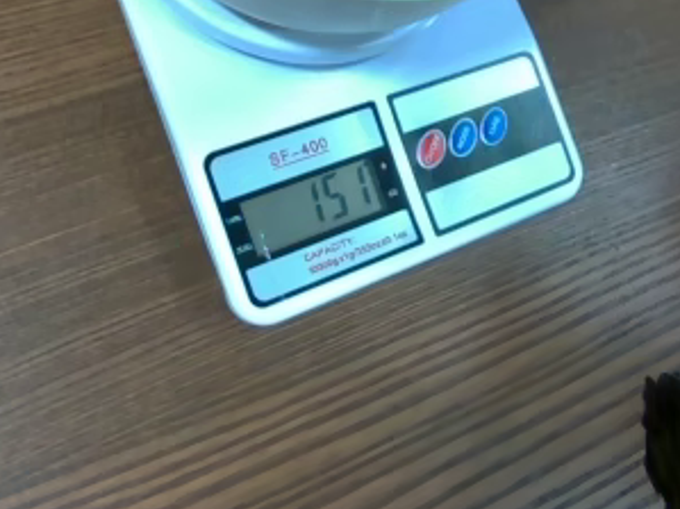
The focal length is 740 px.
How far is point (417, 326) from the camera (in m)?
0.28
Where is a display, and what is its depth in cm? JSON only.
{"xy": [324, 203], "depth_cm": 26.2}
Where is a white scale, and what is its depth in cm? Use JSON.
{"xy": [374, 146], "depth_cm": 27.1}
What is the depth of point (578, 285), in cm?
30.0
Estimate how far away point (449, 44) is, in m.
0.29
